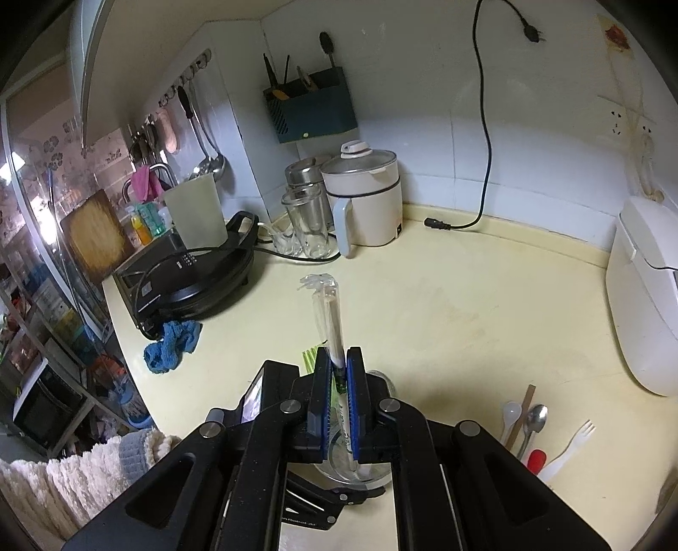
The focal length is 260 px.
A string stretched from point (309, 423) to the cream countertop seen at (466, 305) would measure 0.391 metres.
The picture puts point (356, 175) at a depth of 0.459 metres.
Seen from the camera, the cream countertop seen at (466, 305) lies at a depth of 0.392 metres.
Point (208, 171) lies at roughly 0.652 metres from the camera.
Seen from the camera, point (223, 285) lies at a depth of 0.478 metres.
